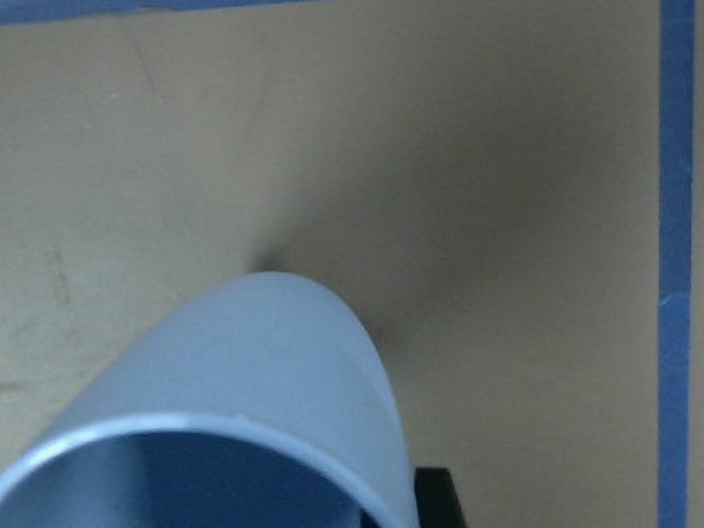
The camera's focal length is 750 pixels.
Prompt: Need depth of the surface at (311, 391) from the camera.
Response: 15.1 centimetres.

Prompt: If you stretched a string from the surface at (536, 314) straight to the surface at (311, 391), how long would it be?
Response: 10.9 centimetres.

Prompt: From this vantage point, how far off is the surface at (412, 340)?
Response: 24.0 centimetres.

Prompt: depth from camera for the surface at (536, 314)
Response: 23.6 centimetres.

Prompt: How far away does the surface at (338, 192) sit from the point where this was shot?
Response: 22.8 centimetres.

Prompt: how far away is the surface at (230, 60) from the camera in this shot
Response: 21.9 centimetres.

Prompt: Estimate the distance that separates the surface at (58, 132) and the surface at (622, 358).
Response: 18.9 centimetres.

